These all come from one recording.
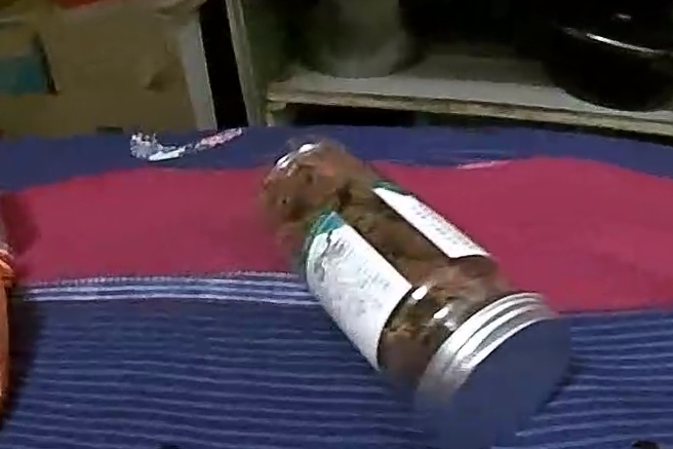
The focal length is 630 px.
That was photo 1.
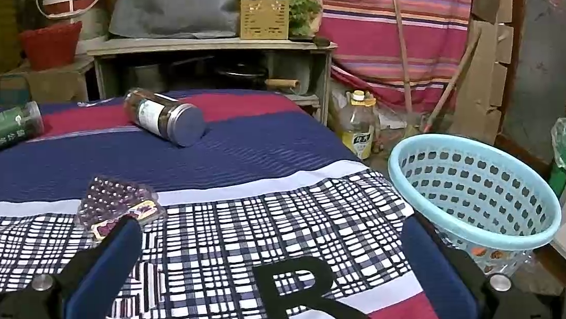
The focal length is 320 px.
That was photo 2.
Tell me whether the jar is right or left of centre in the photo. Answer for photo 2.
left
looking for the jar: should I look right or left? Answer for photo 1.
right
